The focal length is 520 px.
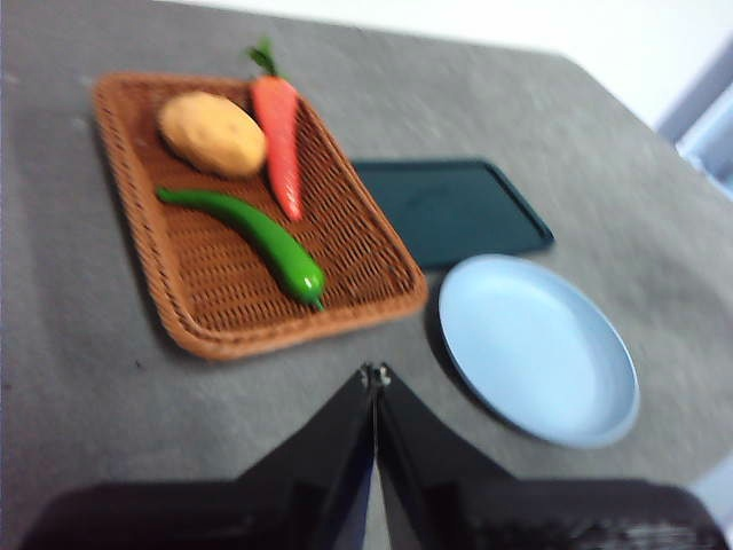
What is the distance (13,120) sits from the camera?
1.448ft

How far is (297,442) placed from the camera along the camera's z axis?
90mm

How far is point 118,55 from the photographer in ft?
1.817

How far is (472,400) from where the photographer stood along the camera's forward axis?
16.78 inches

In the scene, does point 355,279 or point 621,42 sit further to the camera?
point 621,42

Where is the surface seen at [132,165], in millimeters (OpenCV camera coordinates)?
(-175, -80, 378)

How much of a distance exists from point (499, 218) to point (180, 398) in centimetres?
41.1

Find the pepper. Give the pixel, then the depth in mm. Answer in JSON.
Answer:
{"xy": [278, 248], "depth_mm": 405}

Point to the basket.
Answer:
[184,298]

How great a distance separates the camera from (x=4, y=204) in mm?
386

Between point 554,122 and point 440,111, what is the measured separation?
24.1 centimetres

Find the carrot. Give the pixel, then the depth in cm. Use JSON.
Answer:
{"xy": [277, 136], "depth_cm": 47.0}

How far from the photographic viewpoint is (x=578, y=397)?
0.469 metres

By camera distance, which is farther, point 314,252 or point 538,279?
point 538,279

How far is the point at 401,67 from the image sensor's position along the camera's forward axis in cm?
79.3

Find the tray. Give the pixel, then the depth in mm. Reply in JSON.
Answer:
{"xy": [449, 209], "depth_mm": 586}

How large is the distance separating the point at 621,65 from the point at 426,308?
1031 mm

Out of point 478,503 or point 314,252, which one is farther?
point 314,252

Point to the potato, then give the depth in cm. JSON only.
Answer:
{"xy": [212, 134], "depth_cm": 43.0}

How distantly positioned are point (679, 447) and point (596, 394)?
0.293 feet

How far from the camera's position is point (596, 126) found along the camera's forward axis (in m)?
0.919

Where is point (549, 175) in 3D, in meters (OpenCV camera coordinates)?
(0.244, -0.140, 0.733)
